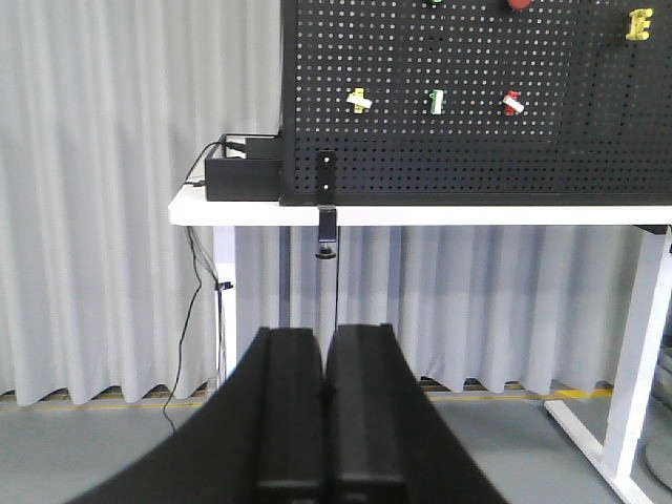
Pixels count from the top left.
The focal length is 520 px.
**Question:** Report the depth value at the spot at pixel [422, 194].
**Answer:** 0.89m

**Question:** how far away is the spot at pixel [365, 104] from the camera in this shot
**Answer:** 0.82m

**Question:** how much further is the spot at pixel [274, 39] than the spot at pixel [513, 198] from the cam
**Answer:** 0.55m

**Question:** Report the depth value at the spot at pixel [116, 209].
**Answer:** 1.54m

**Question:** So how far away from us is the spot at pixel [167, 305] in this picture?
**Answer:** 1.67m

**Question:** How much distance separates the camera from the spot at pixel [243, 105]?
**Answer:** 1.52m

